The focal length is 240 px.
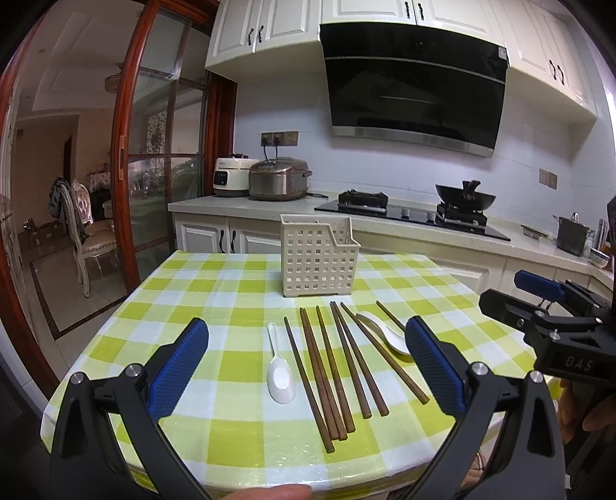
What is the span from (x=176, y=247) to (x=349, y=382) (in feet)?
4.64

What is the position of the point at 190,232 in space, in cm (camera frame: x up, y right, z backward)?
(10.4, -58.2, -108.8)

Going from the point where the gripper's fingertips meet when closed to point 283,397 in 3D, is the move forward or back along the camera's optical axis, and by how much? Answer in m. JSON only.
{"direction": "forward", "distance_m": 0.101}

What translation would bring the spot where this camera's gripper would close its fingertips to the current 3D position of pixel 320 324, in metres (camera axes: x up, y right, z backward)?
(-0.082, 0.022, -0.247)

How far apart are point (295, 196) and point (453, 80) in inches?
39.54

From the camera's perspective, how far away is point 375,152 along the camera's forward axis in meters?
1.22

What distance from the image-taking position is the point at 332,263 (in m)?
0.45

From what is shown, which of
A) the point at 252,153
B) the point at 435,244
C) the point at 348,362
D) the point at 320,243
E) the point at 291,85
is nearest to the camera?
the point at 348,362

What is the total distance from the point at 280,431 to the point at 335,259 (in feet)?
1.04

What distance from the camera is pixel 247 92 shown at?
1337mm

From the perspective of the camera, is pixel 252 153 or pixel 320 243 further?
pixel 252 153

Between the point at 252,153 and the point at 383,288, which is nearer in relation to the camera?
the point at 383,288

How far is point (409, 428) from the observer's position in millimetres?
190

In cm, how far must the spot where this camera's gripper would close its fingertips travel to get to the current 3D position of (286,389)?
16.2

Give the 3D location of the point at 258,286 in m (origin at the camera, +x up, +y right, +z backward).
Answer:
(-0.071, -0.103, -0.496)

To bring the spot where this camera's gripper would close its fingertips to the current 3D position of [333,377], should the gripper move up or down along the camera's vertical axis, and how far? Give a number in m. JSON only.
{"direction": "down", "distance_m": 0.123}

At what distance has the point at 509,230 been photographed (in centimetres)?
87.8

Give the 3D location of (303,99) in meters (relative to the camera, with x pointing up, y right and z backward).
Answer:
(0.946, -0.023, -1.247)

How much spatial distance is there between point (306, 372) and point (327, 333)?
9.2cm

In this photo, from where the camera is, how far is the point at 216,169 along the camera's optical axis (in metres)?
1.23

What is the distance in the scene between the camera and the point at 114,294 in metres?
1.59

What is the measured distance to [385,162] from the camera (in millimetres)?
1217

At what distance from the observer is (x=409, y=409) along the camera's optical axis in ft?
0.70

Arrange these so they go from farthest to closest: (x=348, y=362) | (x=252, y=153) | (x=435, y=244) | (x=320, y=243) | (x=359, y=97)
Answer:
(x=252, y=153), (x=359, y=97), (x=435, y=244), (x=320, y=243), (x=348, y=362)

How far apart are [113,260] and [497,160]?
3.24m

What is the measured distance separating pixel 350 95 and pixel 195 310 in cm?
114.9

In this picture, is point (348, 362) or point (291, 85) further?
point (291, 85)
